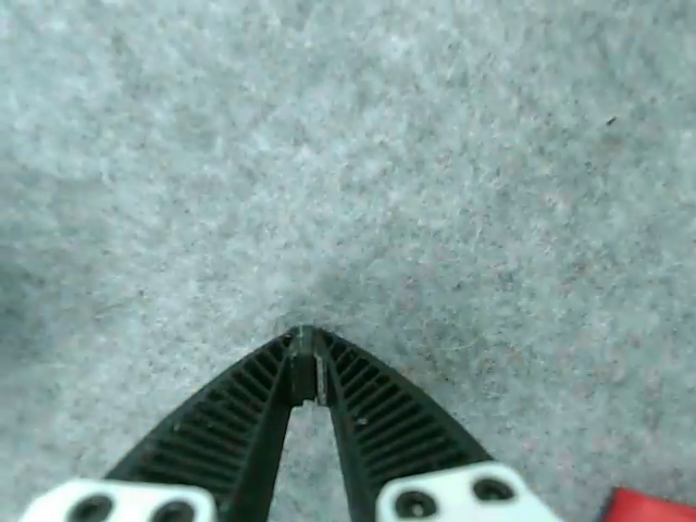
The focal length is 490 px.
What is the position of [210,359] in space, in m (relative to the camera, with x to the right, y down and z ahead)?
(-0.030, 0.025, 0.119)

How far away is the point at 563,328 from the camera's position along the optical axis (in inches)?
4.85

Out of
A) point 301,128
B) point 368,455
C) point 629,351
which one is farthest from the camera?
point 629,351

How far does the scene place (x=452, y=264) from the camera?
0.116 meters

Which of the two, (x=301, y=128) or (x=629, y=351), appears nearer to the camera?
(x=301, y=128)

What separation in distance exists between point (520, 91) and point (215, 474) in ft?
0.314

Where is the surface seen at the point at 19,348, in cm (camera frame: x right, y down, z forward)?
(-7.4, 2.1, 11.6)

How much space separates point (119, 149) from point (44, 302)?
0.131 ft

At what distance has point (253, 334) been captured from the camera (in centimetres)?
11.8

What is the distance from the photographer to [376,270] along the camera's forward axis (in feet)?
0.379

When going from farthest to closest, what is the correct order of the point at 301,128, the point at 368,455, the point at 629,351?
the point at 629,351 → the point at 301,128 → the point at 368,455

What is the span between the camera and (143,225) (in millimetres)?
110

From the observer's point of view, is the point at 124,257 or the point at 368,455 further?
the point at 124,257

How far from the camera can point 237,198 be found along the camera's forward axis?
109 mm

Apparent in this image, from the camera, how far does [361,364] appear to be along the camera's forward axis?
10.8cm

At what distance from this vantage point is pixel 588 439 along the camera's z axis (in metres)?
0.133

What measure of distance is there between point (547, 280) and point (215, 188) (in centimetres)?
8.0

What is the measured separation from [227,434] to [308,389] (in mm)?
26

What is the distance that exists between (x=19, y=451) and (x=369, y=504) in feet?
0.320

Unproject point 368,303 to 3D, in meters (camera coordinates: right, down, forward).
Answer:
(0.007, 0.011, 0.118)

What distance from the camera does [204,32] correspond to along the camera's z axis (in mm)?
100

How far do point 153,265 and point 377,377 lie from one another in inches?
2.20

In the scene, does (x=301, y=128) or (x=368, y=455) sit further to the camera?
(x=301, y=128)
